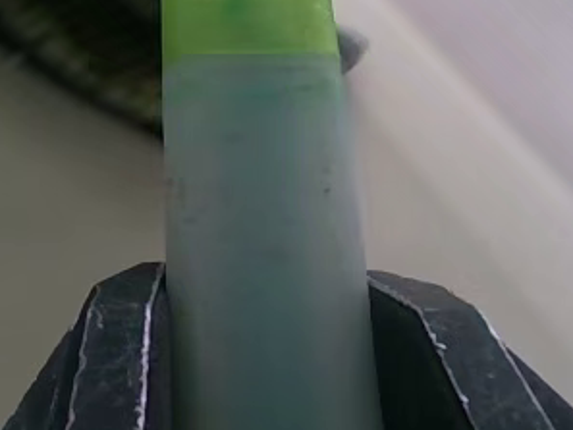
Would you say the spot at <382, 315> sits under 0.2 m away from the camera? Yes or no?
yes
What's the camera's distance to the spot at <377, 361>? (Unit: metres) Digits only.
0.087
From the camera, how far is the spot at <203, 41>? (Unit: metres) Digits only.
0.096
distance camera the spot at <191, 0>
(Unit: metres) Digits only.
0.098
